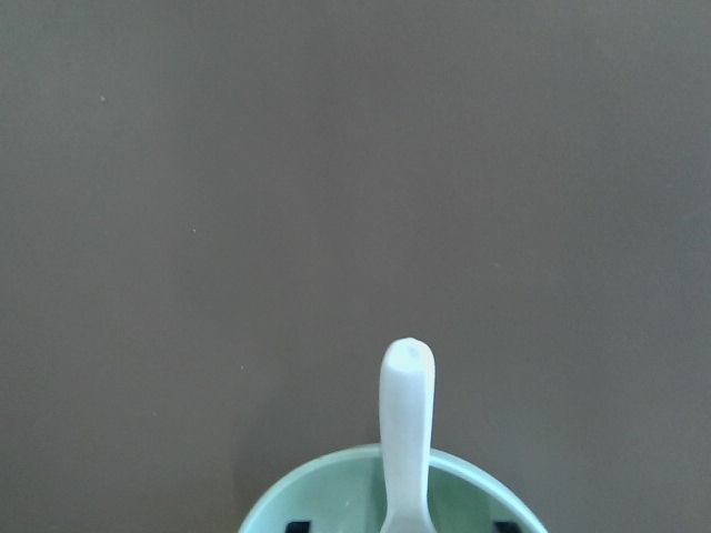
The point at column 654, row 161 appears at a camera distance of 21 cm.
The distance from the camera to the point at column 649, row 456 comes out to 21 cm.
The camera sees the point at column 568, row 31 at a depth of 22 cm.
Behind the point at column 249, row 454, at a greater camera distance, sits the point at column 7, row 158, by 5 cm.
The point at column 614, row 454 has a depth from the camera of 21 cm.
